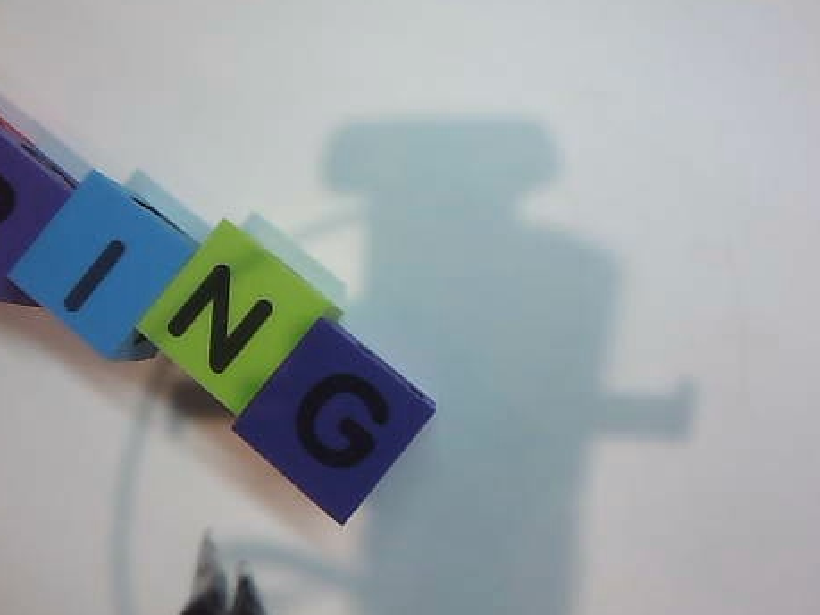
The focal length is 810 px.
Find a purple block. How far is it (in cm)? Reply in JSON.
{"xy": [334, 415], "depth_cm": 27.3}
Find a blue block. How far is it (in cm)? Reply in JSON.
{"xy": [104, 260], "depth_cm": 29.1}
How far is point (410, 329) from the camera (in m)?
0.323
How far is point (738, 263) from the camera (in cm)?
30.6
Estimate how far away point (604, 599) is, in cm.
30.2
